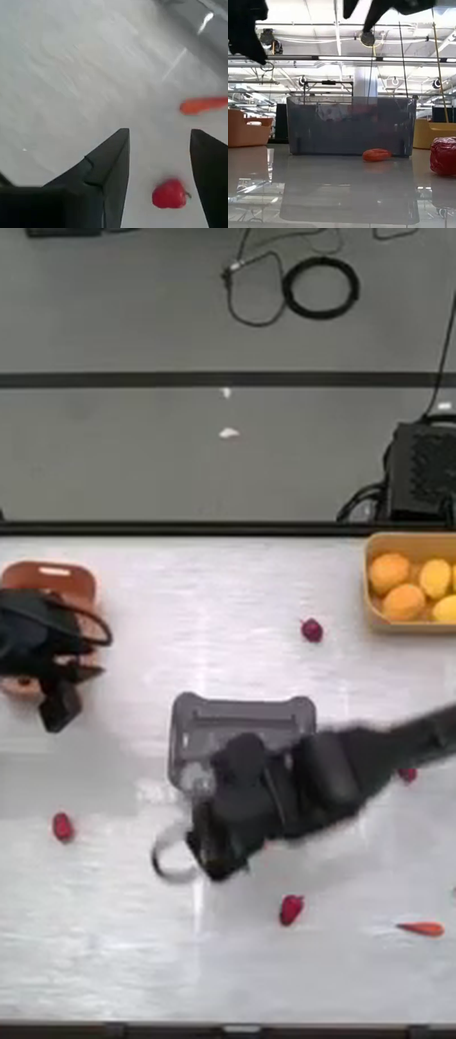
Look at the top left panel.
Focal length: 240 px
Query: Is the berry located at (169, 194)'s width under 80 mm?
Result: yes
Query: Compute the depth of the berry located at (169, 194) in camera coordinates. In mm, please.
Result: roughly 250 mm
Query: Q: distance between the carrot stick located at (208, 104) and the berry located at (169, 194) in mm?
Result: roughly 101 mm
